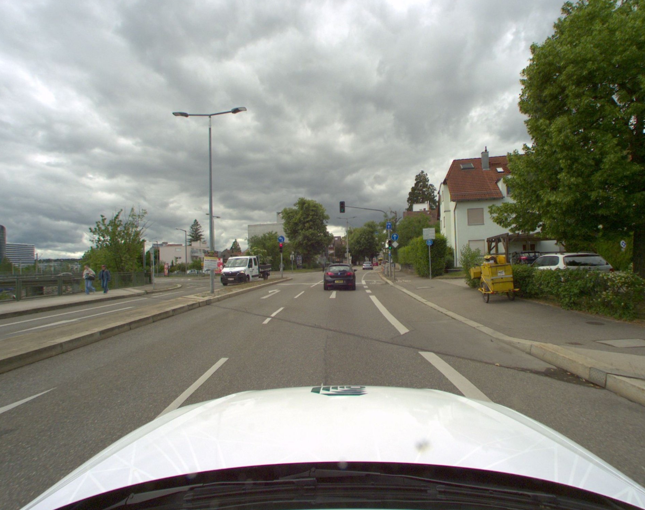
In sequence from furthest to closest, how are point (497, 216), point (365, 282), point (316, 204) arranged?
point (316, 204) → point (365, 282) → point (497, 216)

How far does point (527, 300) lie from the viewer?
33.0ft

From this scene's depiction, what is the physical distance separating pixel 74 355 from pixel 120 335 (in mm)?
1440

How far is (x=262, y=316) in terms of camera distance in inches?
378

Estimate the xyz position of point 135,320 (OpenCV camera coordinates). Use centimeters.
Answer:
(-448, 156, 811)

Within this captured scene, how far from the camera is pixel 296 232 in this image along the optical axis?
69.9 m

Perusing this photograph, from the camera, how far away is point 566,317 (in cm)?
765

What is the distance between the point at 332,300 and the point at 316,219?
5504 centimetres

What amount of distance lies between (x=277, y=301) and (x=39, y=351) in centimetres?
838

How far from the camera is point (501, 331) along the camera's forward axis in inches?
267

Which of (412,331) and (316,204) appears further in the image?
(316,204)

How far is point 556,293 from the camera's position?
879 cm

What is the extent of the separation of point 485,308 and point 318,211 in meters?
60.1

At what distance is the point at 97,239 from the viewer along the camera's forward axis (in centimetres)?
2862

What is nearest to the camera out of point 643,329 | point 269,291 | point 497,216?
point 643,329

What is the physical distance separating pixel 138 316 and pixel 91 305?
8.84 meters

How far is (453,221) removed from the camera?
3049cm

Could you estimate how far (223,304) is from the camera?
1271cm

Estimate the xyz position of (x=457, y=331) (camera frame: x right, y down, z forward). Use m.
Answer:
(2.95, 1.64, 7.11)

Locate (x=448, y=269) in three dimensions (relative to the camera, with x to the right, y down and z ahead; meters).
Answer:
(9.43, 1.08, 24.46)

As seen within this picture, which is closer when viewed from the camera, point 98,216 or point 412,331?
point 412,331

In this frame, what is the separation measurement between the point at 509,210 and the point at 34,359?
11.1m

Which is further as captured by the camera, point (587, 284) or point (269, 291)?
point (269, 291)
